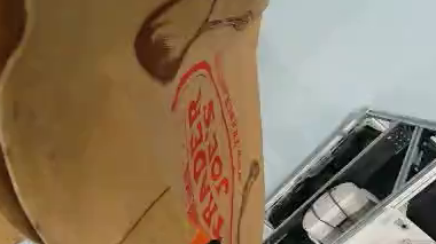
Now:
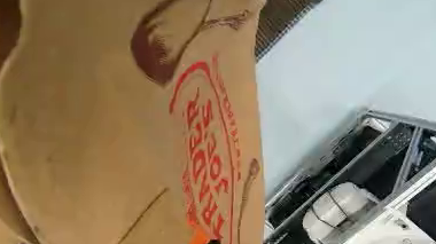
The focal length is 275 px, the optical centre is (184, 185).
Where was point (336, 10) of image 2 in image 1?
out of view
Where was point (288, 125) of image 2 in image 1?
[267, 64]
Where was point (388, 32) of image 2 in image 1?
out of view
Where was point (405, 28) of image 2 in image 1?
out of view
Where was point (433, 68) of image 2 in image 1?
out of view
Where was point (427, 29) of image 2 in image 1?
out of view
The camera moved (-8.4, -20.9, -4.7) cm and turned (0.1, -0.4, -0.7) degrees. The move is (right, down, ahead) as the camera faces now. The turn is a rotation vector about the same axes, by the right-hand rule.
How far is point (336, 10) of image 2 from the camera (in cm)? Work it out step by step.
In image 1: out of view, so can't triangulate
Estimated depth ≈ 90.0 cm
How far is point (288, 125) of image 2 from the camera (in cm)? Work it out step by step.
In image 1: (267, 64)
Lens distortion: small
Corrected for the turn = (267, 64) rotated by (-0.1, 0.4, 0.7) degrees = (271, 65)
Shift in y = 65 - 125 = -60 px
Pixels from centre = 65 - 185 = -120 px
Depth = (focal length × move down - pixels from centre × move ahead) / shift = (275 × (-20.9) - (-120) × (-4.7)) / (-60) = (-5747.5 - 564) / (-60) = -6311.5 / (-60) = 105.2 cm
